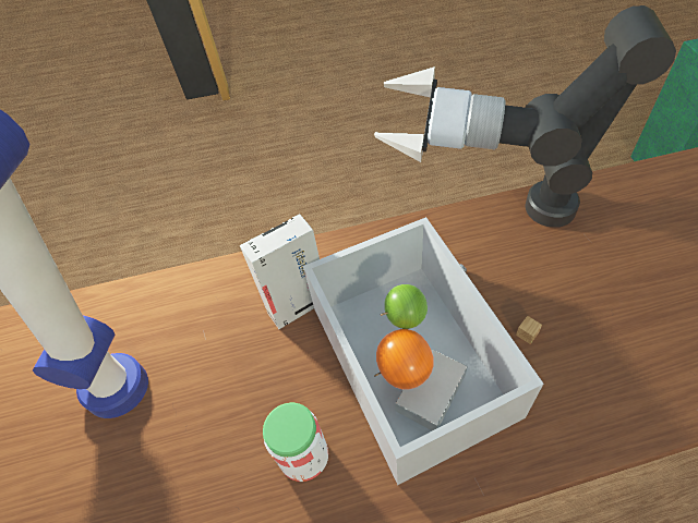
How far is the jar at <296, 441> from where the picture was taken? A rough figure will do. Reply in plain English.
0.61 metres or so.
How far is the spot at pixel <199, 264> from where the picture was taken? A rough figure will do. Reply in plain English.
0.93 metres or so.
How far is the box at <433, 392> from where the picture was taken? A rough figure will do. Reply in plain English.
0.72 metres or so.
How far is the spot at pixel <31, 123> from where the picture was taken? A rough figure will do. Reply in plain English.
2.52 metres or so.
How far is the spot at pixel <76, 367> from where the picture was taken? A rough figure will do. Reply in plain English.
0.67 metres or so.
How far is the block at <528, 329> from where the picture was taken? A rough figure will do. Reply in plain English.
0.77 metres or so.
